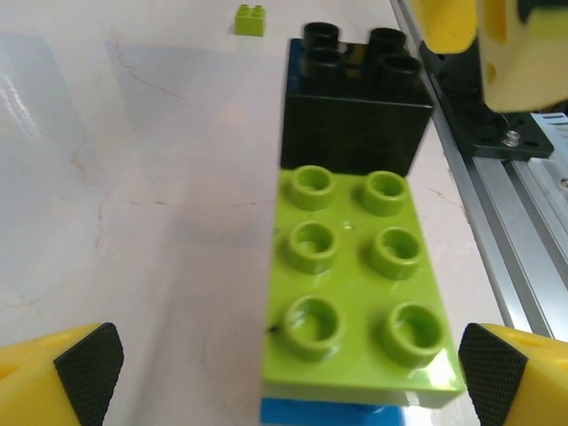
How wide should I open the fingers to get around the lime green brick @ (358,330)?
Probably around 32 millimetres.
what depth is the lime green brick @ (358,330) at
Maybe 62 millimetres.
how long the lime green brick @ (358,330) is?
Around 49 millimetres, longest side.
